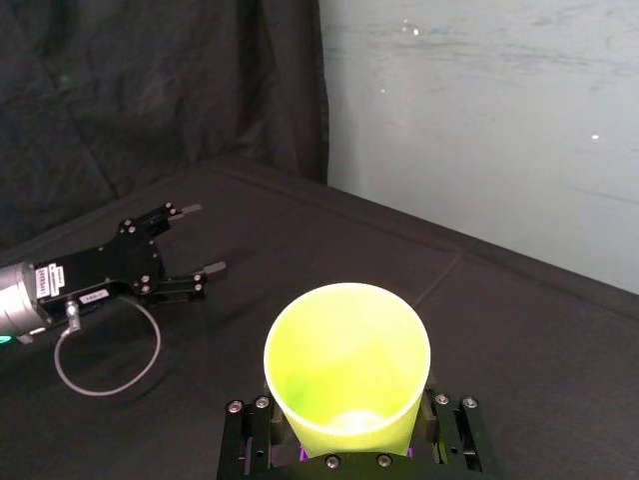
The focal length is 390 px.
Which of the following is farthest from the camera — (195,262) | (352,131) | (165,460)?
(352,131)

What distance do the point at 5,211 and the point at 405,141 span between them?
75.0cm

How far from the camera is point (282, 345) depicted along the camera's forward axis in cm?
15.7

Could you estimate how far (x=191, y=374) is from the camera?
1.274ft

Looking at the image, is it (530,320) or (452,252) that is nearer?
(530,320)

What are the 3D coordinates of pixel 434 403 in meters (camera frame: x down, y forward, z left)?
(0.062, 0.153, -0.044)

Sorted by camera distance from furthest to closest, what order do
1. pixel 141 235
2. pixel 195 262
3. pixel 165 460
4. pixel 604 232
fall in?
pixel 604 232 > pixel 195 262 > pixel 141 235 > pixel 165 460

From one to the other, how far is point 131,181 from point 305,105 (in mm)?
375

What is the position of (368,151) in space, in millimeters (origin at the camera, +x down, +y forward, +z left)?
(-227, 943, -109)

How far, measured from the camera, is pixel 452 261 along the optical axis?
0.463 m

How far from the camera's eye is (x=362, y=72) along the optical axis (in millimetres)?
834

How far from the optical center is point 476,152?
731 millimetres

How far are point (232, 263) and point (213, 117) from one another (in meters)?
0.393

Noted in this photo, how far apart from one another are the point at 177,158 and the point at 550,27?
66.9 centimetres

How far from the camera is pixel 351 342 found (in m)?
0.173

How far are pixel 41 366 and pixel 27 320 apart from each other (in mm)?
155

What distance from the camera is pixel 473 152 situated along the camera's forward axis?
0.736m

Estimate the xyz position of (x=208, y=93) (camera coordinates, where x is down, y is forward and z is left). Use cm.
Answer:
(-29.5, 75.6, 22.3)

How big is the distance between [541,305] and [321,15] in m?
0.740

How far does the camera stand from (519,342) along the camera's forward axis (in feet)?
1.186

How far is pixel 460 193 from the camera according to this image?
804 mm

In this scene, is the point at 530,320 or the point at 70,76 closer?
the point at 530,320

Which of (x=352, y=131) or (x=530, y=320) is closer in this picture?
(x=530, y=320)
